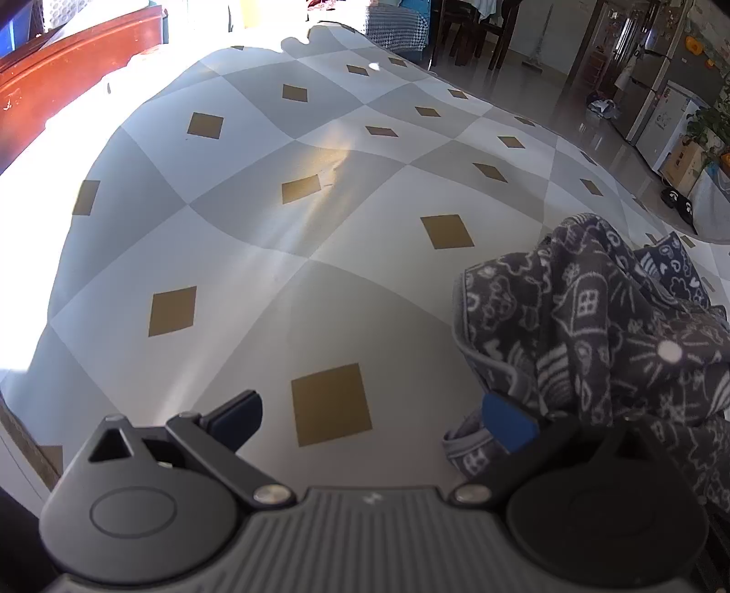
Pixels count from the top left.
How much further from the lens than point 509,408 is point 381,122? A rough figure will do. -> Looks like 14 inches.
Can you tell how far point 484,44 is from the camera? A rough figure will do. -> Its depth is about 84 inches.
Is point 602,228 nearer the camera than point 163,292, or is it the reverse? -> That's point 602,228.
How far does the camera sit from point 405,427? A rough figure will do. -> Point 405,427 sits about 7 inches away.
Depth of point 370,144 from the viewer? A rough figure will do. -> Looks like 16 inches.
